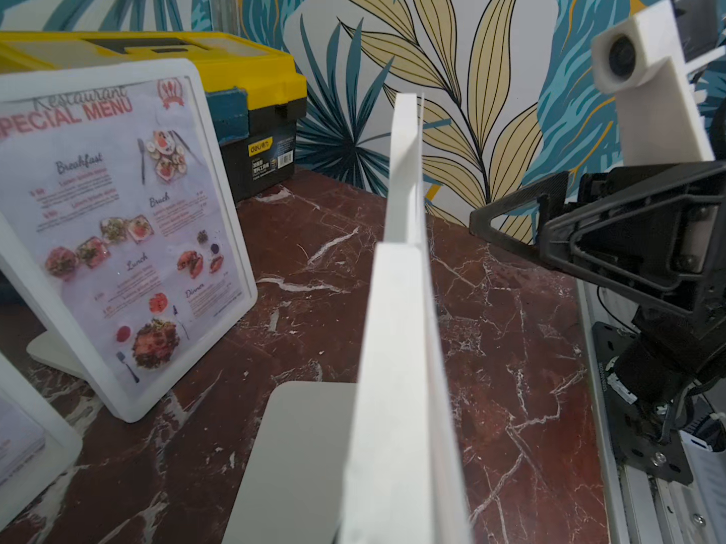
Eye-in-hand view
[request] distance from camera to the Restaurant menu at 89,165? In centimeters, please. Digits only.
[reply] 21.1
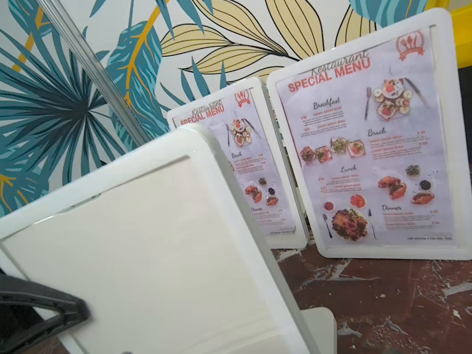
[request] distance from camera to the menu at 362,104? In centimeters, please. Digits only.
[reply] 28.8
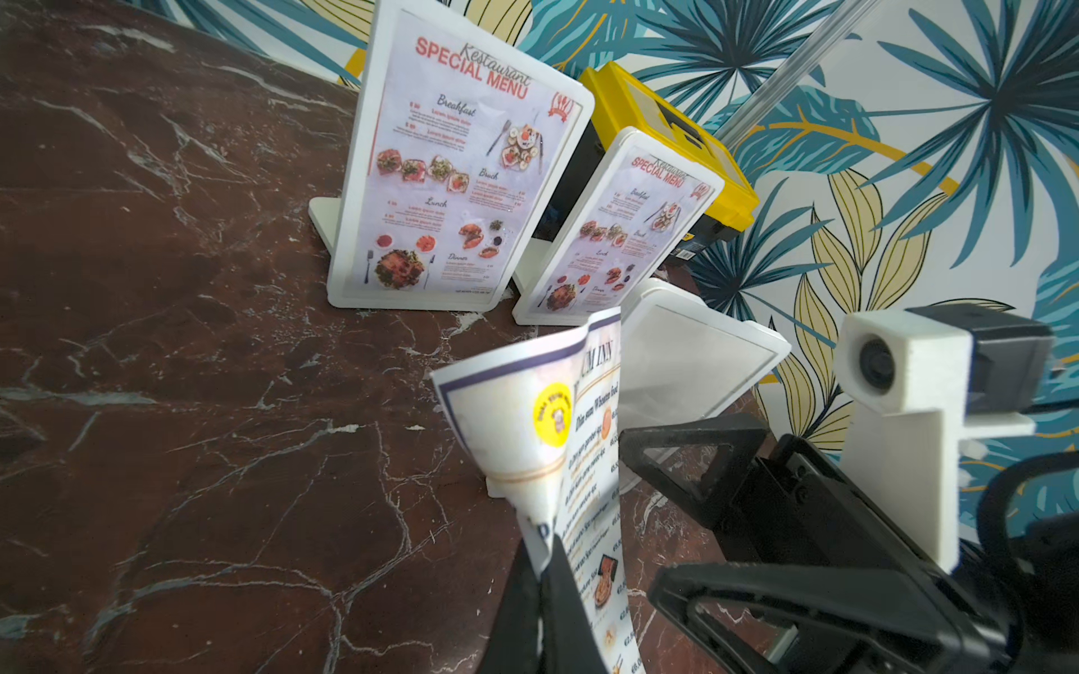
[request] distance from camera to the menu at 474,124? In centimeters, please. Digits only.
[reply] 27.2
